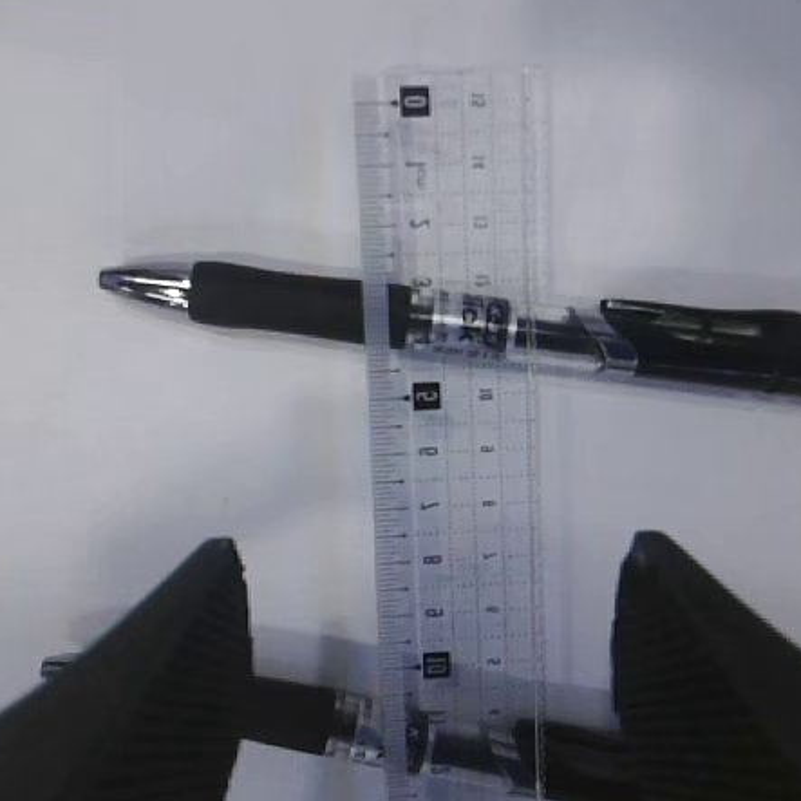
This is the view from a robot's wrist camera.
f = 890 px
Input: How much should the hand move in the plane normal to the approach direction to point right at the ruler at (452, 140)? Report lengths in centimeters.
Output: right 0.6 cm, then up 4.7 cm
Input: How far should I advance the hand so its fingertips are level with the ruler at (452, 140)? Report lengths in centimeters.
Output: about 5.8 cm
